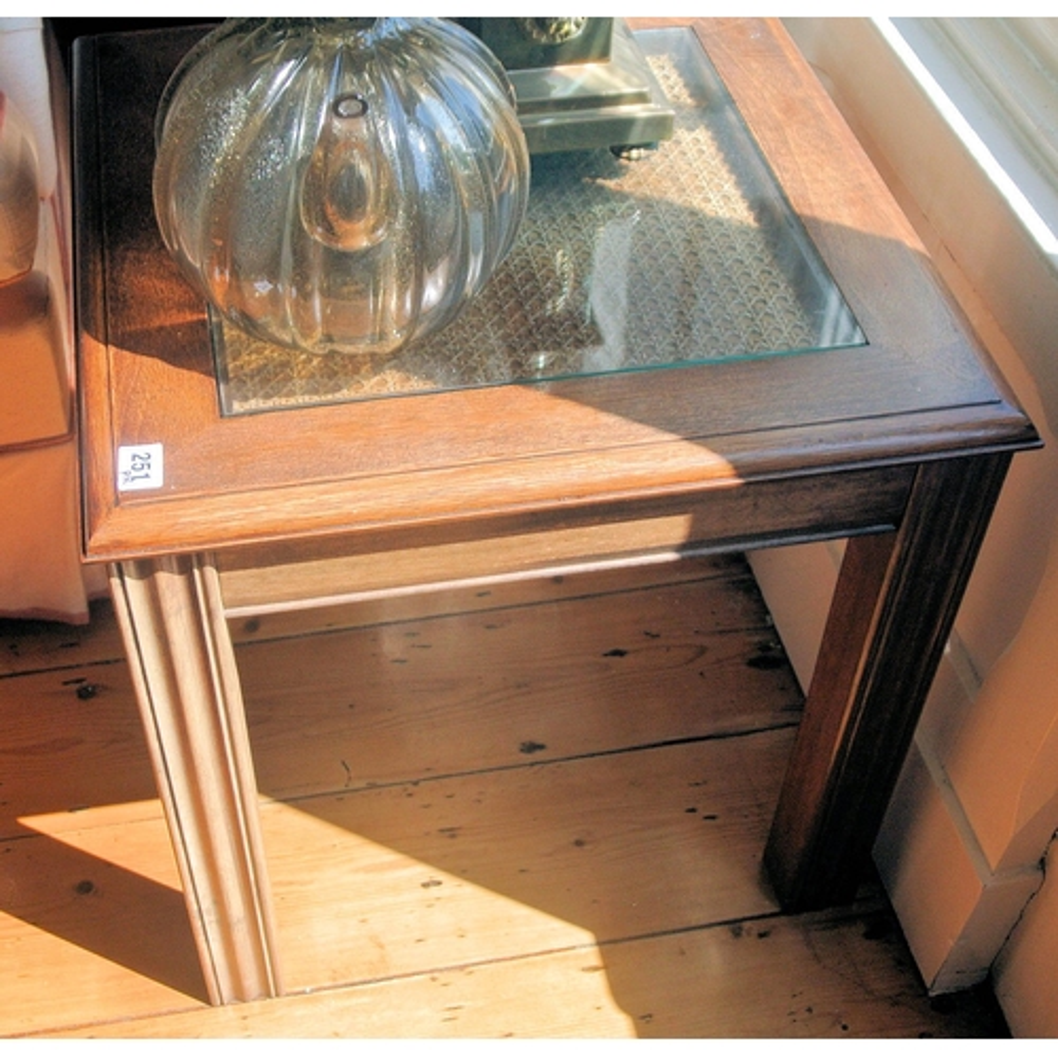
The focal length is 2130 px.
Question: The wooden side table at (549, 443) — how wide is it in reality in metres?
Answer: 0.54

Question: Which lies at the greater depth: the clear glass ornament at (341, 176) or the table leg at (874, 678)?
Answer: table leg

Question: Do you know how wide the clear glass ornament at (341, 176) is in metres?
Answer: 0.21

Question: Please tell me the depth of the table apron at (559, 542) as seen from the camera. (in metres)
Answer: 1.25

Question: Tell me the distance from the viewpoint to the glass table top inset at (606, 271). (in metres)
Answer: 1.33

Question: What size is the glass table top inset at (606, 271) along its longest edge in metres?
Answer: 0.37

Question: How long would the table apron at (559, 542) be if I held it up to a ruler in metres?
Answer: 0.41

Question: How far is the wooden side table at (549, 443) from me, looking through this camera in metres?
Answer: 1.21

